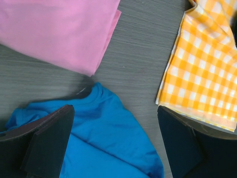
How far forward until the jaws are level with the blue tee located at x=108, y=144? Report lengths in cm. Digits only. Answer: 3.8
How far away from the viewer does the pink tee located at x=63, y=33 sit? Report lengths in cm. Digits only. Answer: 24.1
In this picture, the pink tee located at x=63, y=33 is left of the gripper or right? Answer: left
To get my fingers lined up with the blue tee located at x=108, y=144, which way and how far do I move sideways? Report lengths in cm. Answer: 2.2 left
